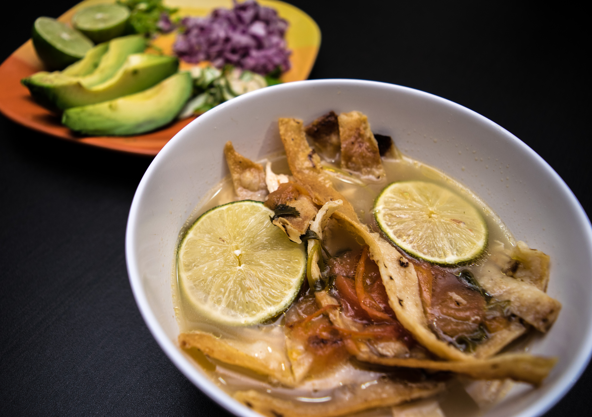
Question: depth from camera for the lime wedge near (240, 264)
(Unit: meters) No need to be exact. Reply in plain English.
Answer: In this image, the depth of the lime wedge near (240, 264) is roughly 0.19 meters.

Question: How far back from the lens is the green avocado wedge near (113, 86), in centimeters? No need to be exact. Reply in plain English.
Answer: The distance from the camera to the green avocado wedge near (113, 86) is 31 centimeters.

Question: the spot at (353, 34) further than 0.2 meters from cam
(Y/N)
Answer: Y

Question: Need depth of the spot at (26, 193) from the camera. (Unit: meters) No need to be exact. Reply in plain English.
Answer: The spot at (26, 193) is at a depth of 0.28 meters.

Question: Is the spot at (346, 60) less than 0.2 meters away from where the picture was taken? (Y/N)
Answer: N

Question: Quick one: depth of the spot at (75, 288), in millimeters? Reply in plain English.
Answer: The spot at (75, 288) lies at roughly 232 millimeters from the camera.

